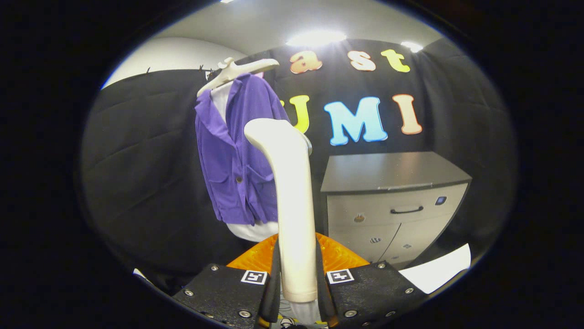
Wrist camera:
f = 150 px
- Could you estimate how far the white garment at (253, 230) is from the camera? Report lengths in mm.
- 511mm
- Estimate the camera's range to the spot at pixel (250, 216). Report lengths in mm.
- 456mm
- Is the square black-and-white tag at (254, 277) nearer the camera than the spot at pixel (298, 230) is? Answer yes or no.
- yes
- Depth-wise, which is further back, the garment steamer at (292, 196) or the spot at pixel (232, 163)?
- the spot at pixel (232, 163)
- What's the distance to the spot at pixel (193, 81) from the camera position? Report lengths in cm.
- 86.9cm
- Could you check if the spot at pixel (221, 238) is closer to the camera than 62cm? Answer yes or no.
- no
